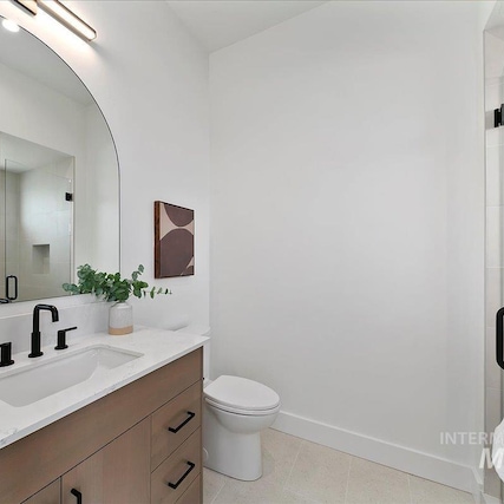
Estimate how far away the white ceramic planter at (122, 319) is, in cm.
150.5
